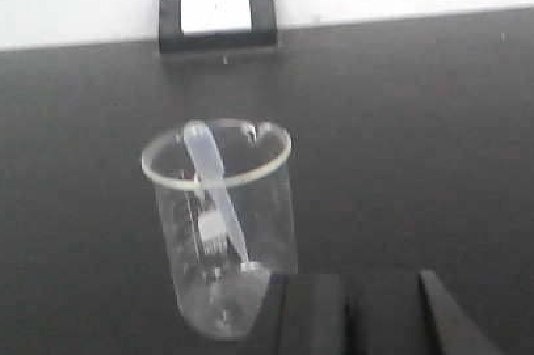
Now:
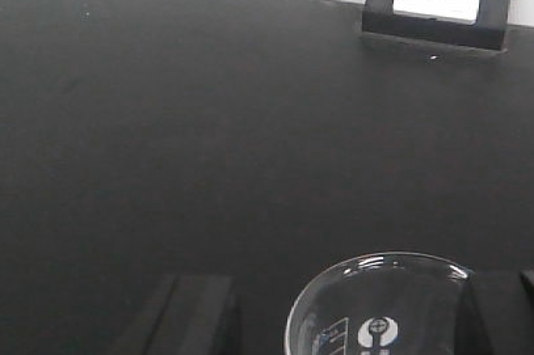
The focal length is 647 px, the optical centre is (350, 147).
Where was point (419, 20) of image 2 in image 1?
[206, 37]
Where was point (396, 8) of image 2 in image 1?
[185, 31]
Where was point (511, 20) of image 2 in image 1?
[279, 22]
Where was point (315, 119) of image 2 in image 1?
[138, 120]
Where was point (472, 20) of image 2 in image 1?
[249, 27]
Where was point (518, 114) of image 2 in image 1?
[297, 81]
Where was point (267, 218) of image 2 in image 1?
[117, 185]
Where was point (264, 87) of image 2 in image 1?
[87, 109]
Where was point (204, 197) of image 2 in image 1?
[61, 186]
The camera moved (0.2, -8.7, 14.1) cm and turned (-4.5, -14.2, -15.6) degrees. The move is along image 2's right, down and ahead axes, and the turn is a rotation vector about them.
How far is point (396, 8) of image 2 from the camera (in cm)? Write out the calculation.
Match in image 1: (185, 31)
Lens distortion: small
Corrected for the turn = (185, 31) rotated by (4.5, 14.2, 15.6) degrees = (389, -37)
Disparity in y = -37 - 8 = -45 px
Pixels from centre = -37 - 147 = -184 px
Depth = (focal length * move down - pixels from centre * move ahead) / disparity = (647 * (-8.7) - (-184) * 14.1) / (-45) = (-5628.9 - (-2594.4)) / (-45) = -3034.5 / (-45) = 67.4 cm
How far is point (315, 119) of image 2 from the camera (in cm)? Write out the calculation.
Match in image 1: (138, 120)
Lens distortion: small
Corrected for the turn = (138, 120) rotated by (4.5, 14.2, 15.6) degrees = (324, 39)
Disparity in y = 39 - 119 = -80 px
Pixels from centre = 39 - 147 = -108 px
Depth = (focal length * move down - pixels from centre * move ahead) / disparity = (647 * (-8.7) - (-108) * 14.1) / (-80) = (-5628.9 - (-1522.8)) / (-80) = -4106.1 / (-80) = 51.3 cm
